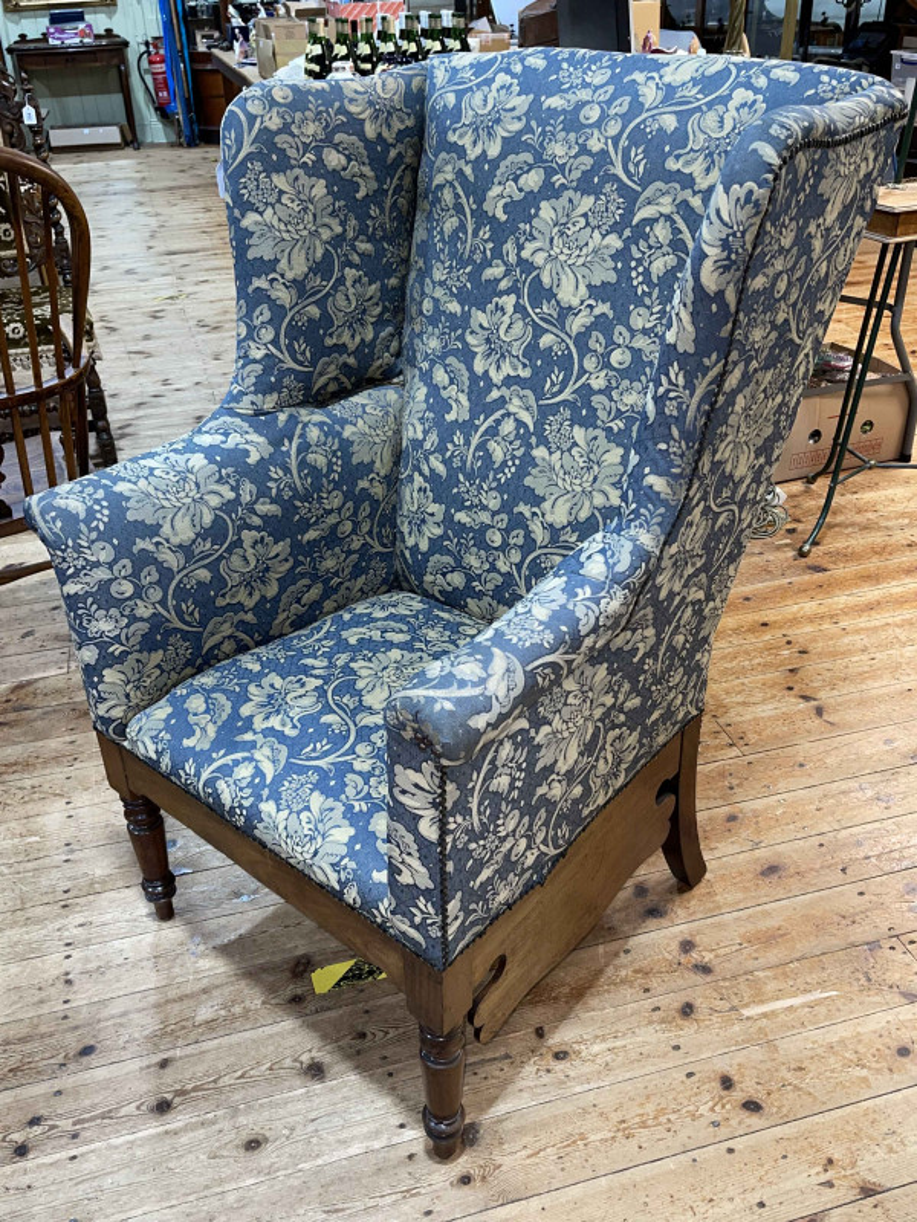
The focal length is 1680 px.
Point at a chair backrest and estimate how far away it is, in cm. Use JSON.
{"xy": [560, 297], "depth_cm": 191.9}
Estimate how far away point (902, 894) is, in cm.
221.6
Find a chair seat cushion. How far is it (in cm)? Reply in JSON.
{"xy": [304, 738], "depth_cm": 187.3}
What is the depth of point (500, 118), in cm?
193.4
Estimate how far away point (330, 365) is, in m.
2.091
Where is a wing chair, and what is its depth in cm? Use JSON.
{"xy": [471, 500], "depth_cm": 204.7}
